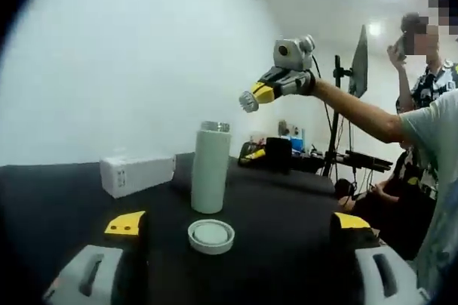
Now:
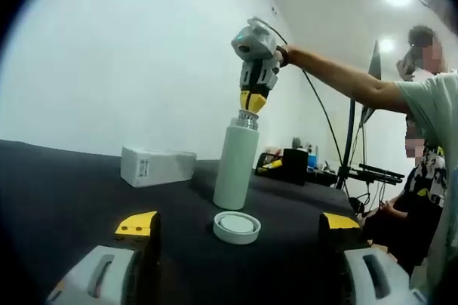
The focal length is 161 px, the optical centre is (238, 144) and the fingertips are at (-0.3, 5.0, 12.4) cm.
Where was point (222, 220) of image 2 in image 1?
[196, 231]
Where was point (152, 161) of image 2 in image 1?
[129, 171]
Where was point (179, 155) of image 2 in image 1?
[155, 159]
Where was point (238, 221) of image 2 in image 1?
[212, 231]
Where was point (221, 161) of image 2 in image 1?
[194, 166]
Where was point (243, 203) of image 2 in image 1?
[221, 206]
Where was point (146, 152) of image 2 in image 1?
[122, 163]
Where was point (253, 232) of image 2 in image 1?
[227, 242]
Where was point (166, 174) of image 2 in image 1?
[144, 179]
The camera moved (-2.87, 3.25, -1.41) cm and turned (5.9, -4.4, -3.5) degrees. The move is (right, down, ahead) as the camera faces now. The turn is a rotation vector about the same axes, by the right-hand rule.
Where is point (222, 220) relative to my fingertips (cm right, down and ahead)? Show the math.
Match in image 1: (196, 231)
Lens distortion: too large to triangulate
Depth by eye: about 19.6 cm
Right of the camera: about -2.0 cm
Down from the camera: about 10.1 cm
Offset = (right, down, depth) - fingertips = (-2.0, 10.1, 19.6) - (-0.3, 5.0, 12.4) = (-1.7, 5.1, 7.2) cm
If I closed now, would that point be between the fingertips? no
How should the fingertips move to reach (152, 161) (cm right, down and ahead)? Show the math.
Match in image 1: (129, 171)
Lens distortion: too large to triangulate
Depth by eye: about 28.7 cm
Right of the camera: about -17.0 cm
Down from the camera: about 3.4 cm
Offset = (right, down, depth) - fingertips = (-17.0, 3.4, 28.7) - (-0.3, 5.0, 12.4) = (-16.7, -1.6, 16.3) cm
If I closed now, would that point be between the fingertips? no
